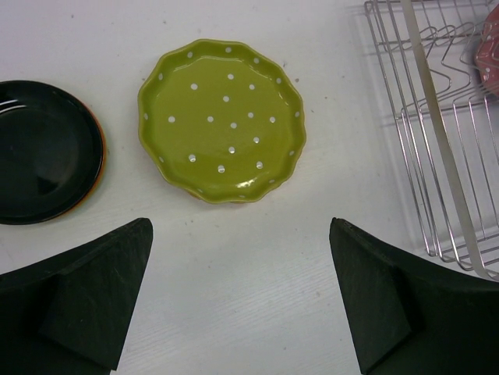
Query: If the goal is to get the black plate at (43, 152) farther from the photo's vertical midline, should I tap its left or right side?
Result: right
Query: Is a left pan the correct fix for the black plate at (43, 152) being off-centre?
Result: yes
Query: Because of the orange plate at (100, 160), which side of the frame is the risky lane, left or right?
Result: left
